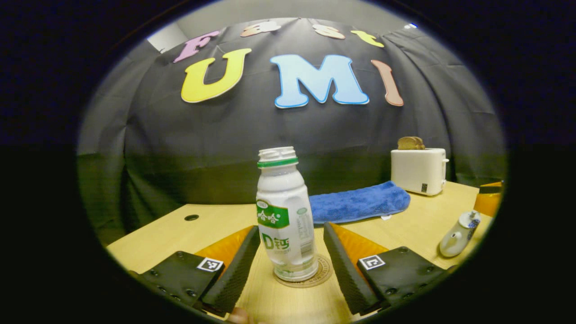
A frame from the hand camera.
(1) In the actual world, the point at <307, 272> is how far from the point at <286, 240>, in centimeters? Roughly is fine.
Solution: Roughly 8 cm.
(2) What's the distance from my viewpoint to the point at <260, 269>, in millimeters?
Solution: Roughly 178 mm.
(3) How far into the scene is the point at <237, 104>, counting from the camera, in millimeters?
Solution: Roughly 465 mm.
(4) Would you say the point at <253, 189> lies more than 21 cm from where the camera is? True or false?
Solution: True.
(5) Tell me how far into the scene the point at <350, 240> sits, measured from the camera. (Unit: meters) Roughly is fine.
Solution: Roughly 0.10 m.
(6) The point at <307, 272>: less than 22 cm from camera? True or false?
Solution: True.
